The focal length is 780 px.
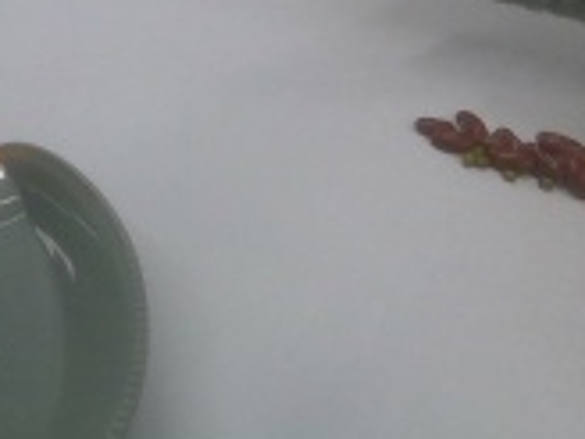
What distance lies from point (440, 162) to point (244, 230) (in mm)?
84

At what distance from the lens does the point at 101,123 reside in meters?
0.28

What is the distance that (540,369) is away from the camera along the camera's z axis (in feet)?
0.72

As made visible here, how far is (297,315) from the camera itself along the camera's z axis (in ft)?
0.72

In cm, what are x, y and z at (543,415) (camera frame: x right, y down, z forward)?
(6.4, 5.0, 20.7)

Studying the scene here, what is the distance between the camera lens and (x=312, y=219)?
252 mm

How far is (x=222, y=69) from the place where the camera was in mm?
315

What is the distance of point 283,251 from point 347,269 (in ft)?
0.07

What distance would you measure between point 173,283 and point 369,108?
12.4 centimetres

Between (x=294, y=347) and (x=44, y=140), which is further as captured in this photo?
(x=44, y=140)

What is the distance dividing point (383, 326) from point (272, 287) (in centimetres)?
3.3

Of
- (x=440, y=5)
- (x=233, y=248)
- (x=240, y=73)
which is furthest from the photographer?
(x=440, y=5)

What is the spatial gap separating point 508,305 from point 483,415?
0.04 meters

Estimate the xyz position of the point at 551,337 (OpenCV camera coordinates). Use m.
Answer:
(0.073, 0.033, 0.228)

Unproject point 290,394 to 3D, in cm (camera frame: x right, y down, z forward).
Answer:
(-0.1, 4.5, 20.0)

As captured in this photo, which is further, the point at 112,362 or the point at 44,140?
the point at 44,140

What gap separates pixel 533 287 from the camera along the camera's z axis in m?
0.24

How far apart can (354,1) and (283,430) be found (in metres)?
0.25

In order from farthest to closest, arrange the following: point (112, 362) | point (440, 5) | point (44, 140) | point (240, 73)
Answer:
point (440, 5), point (240, 73), point (44, 140), point (112, 362)

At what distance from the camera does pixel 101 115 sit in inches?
11.02

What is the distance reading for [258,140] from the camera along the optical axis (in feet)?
0.92

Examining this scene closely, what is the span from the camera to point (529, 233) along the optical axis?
0.26 m

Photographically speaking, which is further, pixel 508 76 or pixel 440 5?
pixel 440 5
